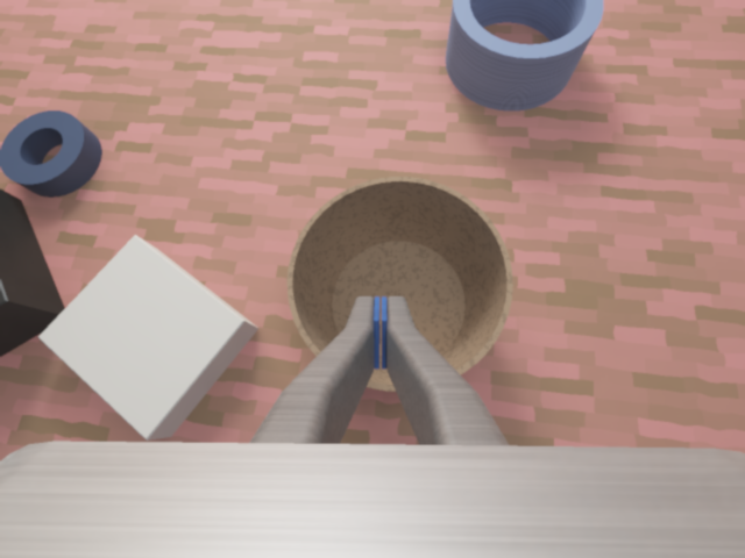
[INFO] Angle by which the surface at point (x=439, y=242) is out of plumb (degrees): 21
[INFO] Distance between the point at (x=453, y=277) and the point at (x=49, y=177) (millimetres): 292
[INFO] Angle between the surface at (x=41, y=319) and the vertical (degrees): 0
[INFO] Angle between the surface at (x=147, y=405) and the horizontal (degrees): 0
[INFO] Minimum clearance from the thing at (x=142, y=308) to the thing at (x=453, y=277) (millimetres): 37
